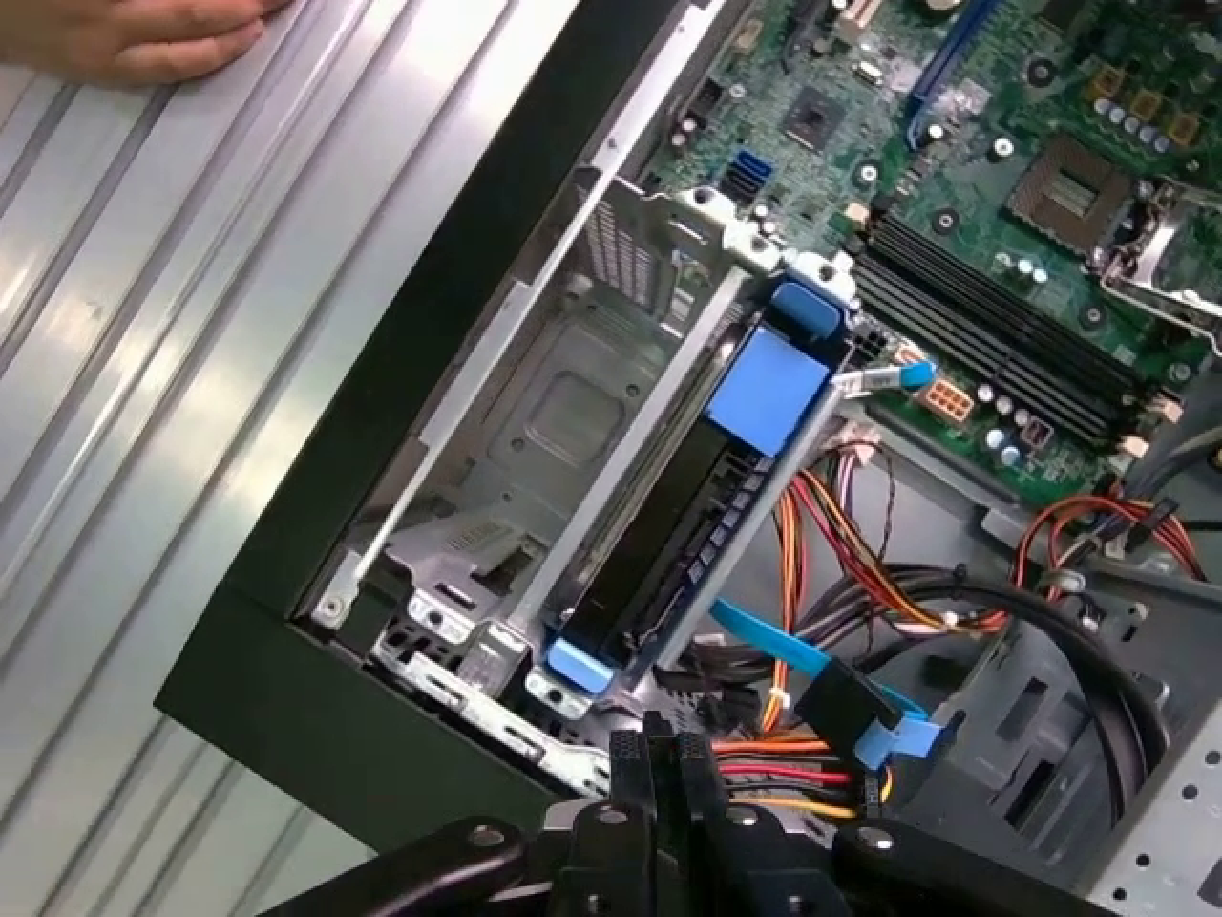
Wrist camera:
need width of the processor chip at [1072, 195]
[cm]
About 4.2 cm.
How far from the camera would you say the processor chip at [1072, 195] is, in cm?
Depth: 31.8 cm.
